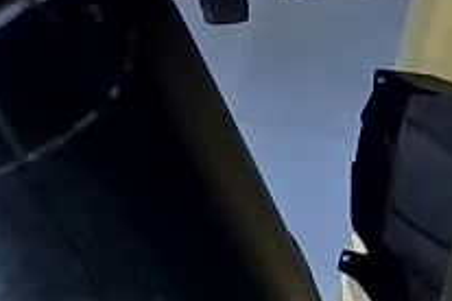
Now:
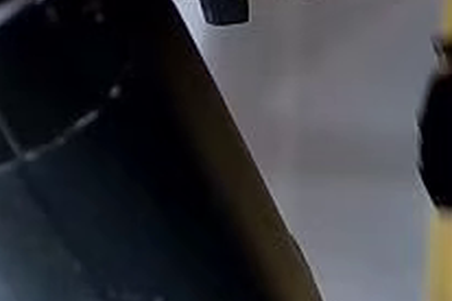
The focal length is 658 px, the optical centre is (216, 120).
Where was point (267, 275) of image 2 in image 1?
on the gripper
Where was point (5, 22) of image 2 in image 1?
on the gripper
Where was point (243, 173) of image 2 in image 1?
on the gripper
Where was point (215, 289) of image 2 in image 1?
on the gripper
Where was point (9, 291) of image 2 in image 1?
on the gripper
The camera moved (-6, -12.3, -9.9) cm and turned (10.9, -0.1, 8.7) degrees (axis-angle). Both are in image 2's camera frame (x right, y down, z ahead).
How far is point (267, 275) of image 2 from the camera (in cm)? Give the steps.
In image 1: it moves with the camera, so can't triangulate
Depth by eye ≈ 7.1 cm
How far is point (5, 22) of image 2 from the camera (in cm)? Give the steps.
In image 1: it moves with the camera, so can't triangulate
Depth by eye ≈ 5.5 cm
